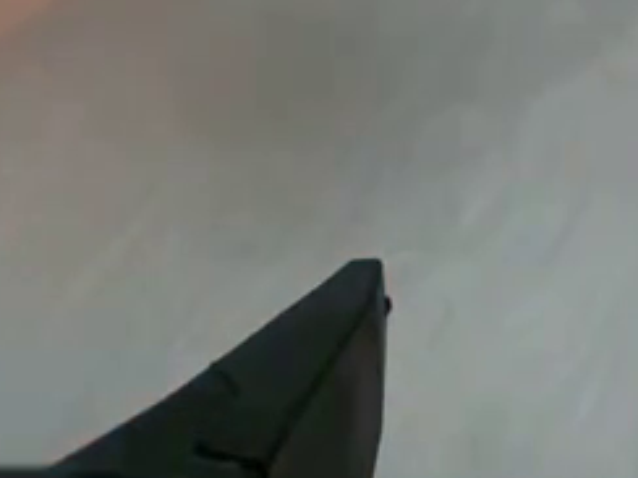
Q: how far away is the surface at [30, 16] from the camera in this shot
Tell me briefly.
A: Looking through the camera, the surface at [30, 16] is about 231mm away.
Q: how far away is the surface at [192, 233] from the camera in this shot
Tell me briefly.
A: Looking through the camera, the surface at [192, 233] is about 202mm away.
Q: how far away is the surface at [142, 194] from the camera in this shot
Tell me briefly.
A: Looking through the camera, the surface at [142, 194] is about 207mm away.
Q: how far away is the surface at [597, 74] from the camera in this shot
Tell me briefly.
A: Looking through the camera, the surface at [597, 74] is about 216mm away.
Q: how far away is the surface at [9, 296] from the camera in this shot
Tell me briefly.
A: Looking through the camera, the surface at [9, 296] is about 197mm away.
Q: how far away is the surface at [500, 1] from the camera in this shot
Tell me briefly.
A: Looking through the camera, the surface at [500, 1] is about 228mm away.
